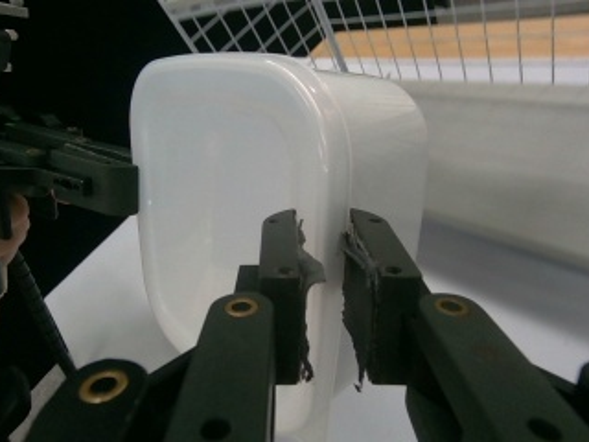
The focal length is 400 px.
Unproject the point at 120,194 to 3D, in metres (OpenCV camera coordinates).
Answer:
(-0.078, -0.012, 0.179)

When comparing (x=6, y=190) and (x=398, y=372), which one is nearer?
(x=398, y=372)

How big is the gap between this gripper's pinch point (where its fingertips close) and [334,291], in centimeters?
1.5

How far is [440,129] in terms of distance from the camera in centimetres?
35.7

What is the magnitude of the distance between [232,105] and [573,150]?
0.269 meters

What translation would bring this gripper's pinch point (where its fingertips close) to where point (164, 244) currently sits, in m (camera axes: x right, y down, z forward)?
(-0.067, 0.004, 0.071)

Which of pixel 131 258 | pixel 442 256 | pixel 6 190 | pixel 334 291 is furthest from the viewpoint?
pixel 131 258

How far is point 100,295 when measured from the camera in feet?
1.522

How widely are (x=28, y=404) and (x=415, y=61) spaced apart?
0.542 metres

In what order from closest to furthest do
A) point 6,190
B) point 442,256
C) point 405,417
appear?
1. point 6,190
2. point 405,417
3. point 442,256

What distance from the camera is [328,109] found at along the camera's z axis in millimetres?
96

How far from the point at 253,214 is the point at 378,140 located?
0.052 meters

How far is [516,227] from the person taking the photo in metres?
0.268

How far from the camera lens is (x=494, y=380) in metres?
0.050

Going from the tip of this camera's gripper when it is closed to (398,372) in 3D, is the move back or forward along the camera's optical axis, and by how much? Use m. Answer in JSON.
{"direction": "back", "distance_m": 0.036}

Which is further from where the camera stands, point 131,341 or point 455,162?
point 131,341

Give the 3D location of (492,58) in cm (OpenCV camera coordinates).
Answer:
(19.1, -15.7, 38.6)

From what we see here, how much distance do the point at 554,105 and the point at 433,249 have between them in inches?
5.96

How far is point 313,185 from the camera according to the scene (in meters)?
0.098

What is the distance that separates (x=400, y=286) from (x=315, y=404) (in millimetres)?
64

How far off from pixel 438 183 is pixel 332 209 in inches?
9.78

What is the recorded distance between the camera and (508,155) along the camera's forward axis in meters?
0.306

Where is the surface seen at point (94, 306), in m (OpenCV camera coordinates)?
(-0.230, 0.098, 0.455)

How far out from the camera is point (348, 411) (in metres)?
0.257

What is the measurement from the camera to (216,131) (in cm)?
13.9

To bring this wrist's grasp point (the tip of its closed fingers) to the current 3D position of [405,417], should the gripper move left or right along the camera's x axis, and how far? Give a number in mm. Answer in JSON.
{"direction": "right", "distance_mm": 59}

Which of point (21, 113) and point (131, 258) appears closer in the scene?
point (21, 113)
